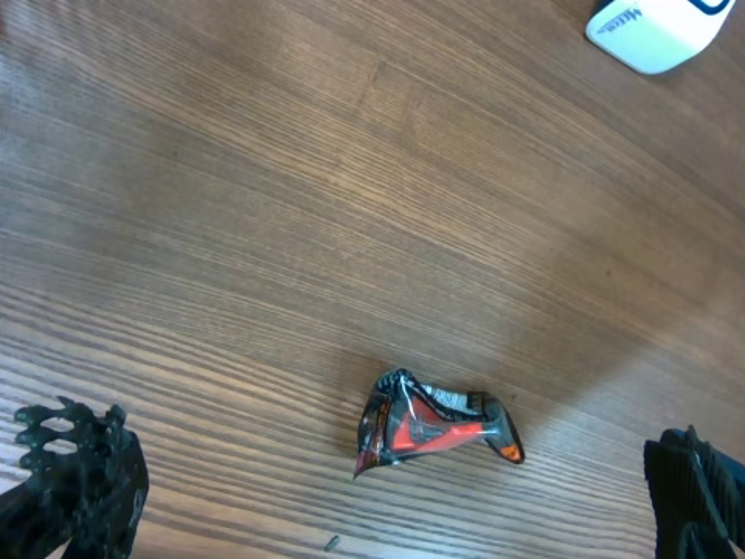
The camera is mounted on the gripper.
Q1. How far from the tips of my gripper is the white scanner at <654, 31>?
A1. I estimate 41.9 centimeters.

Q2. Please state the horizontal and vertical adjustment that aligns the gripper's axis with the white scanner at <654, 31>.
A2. You'd move 19.5 centimeters to the right and 7.5 centimeters up.

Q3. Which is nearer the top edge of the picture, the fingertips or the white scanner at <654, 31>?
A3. The white scanner at <654, 31> is nearer the top of the picture than the fingertips.

